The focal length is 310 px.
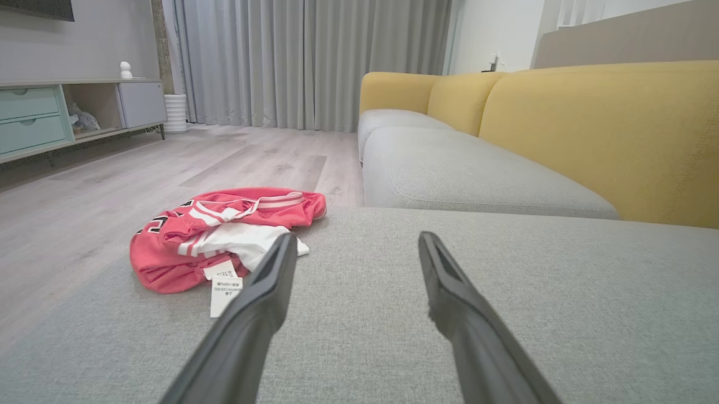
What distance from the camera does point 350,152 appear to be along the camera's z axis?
2.681 m

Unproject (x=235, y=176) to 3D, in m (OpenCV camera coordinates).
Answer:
(-0.749, -0.152, 1.843)

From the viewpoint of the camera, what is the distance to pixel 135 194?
147.8cm

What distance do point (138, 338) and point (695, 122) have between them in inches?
38.73

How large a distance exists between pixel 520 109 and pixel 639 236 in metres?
0.995

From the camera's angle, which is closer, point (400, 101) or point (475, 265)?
point (475, 265)

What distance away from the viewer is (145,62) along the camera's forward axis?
110.70 inches

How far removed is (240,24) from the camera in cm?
338.1

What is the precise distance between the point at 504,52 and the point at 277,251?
8.115ft

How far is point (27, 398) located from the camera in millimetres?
176

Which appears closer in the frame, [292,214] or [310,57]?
[292,214]

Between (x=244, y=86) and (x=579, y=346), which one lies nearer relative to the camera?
(x=579, y=346)

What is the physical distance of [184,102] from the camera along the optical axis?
2976mm

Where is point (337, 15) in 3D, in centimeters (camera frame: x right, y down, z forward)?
(-24.4, -202.6, 339.6)

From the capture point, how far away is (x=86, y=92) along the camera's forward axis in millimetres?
2100

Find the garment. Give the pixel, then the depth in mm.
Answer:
(220, 231), 287 mm

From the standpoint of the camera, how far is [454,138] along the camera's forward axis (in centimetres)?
130.2

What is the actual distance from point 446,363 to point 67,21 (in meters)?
3.048
